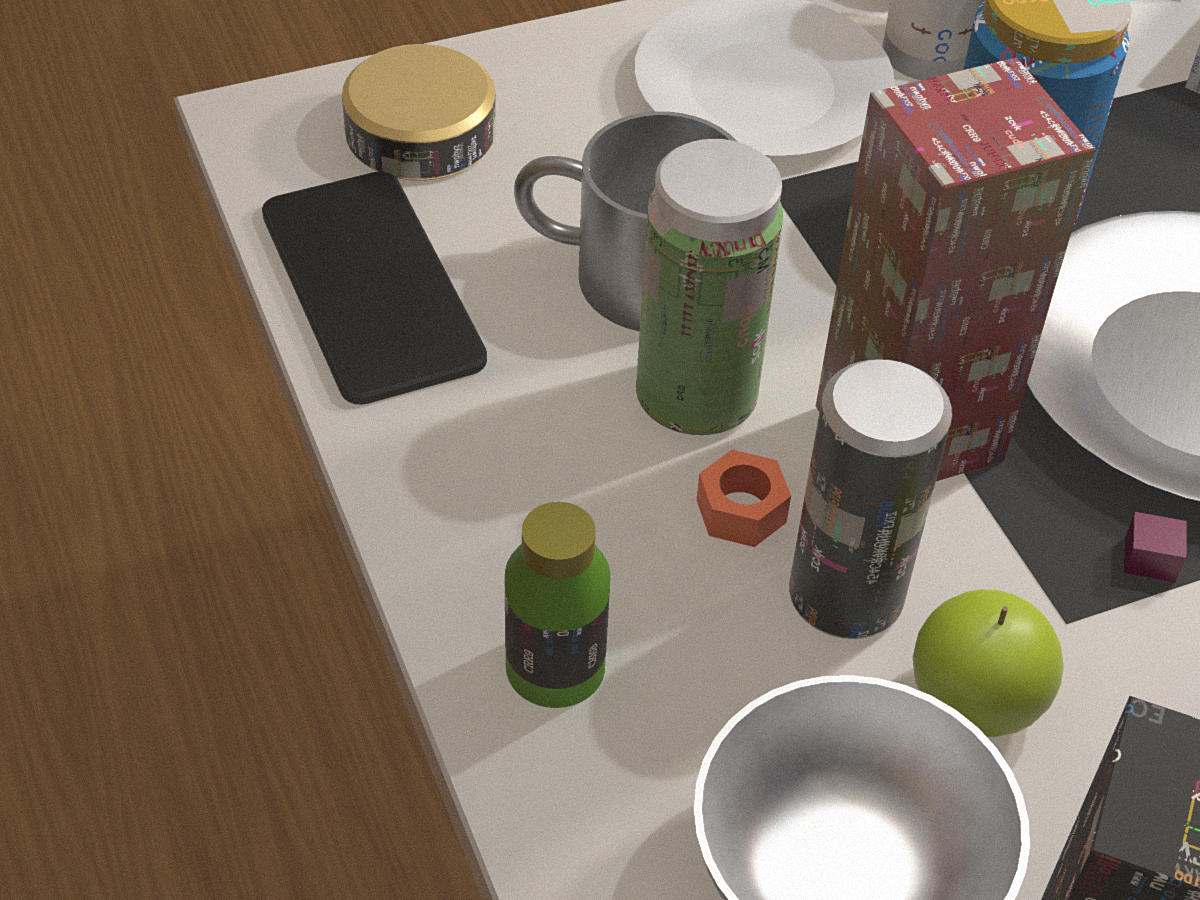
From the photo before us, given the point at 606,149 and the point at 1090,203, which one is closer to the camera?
the point at 606,149

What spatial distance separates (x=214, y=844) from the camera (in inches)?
61.88

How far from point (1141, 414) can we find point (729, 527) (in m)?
0.23

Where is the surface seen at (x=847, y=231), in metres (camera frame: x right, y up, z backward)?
(0.112, 0.099, -0.856)

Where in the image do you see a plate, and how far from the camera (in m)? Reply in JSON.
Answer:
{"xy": [765, 71], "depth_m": 1.117}

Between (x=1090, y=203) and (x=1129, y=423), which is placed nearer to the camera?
(x=1129, y=423)

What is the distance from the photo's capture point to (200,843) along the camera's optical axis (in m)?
1.57

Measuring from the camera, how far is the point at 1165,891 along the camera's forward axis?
559 mm

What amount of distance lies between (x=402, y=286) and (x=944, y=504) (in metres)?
0.30

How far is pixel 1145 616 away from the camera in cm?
86.9

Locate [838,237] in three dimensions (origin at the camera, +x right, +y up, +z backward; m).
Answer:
(0.130, 0.116, -1.030)

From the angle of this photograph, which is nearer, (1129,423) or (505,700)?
(505,700)

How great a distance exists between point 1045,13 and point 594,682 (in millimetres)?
394

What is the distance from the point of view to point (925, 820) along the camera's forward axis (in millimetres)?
785

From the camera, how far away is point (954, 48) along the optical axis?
110.6 centimetres

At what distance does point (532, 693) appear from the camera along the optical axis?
2.695 ft

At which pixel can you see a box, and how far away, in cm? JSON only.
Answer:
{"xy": [959, 243], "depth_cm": 78.9}

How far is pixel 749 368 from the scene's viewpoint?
902mm

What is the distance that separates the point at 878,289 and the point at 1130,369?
0.19 metres
